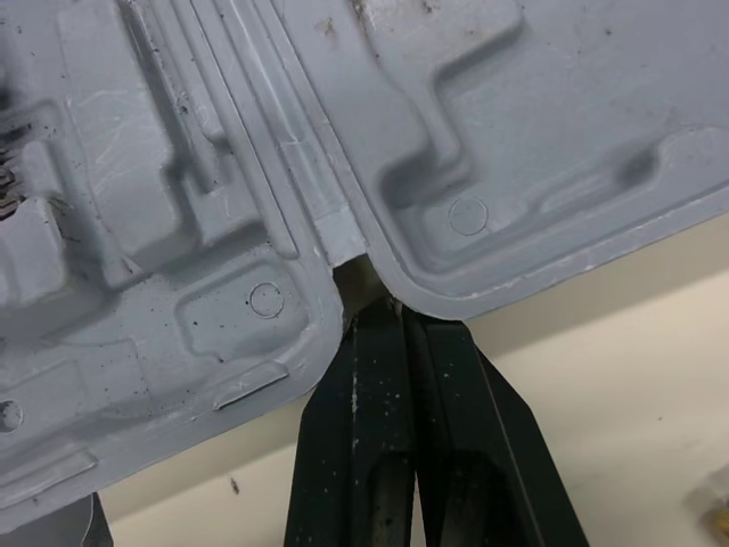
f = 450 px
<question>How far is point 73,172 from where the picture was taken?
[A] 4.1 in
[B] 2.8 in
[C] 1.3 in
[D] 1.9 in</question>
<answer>[A] 4.1 in</answer>
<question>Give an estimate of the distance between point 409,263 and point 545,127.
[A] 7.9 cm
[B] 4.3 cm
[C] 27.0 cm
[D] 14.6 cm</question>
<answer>[B] 4.3 cm</answer>
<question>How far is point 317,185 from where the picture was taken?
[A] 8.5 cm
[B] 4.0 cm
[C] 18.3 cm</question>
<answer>[A] 8.5 cm</answer>
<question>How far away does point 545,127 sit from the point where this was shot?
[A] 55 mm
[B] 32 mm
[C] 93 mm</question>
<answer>[C] 93 mm</answer>
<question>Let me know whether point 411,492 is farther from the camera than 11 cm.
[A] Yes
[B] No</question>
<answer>[B] No</answer>
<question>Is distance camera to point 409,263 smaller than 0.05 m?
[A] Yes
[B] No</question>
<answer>[B] No</answer>
